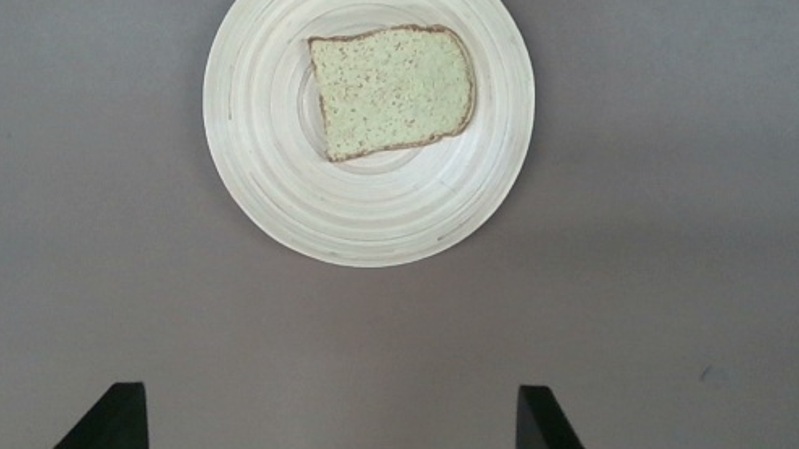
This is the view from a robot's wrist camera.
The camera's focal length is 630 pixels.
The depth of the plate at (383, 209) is 60.7 centimeters.
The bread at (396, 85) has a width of 14.0 centimeters.
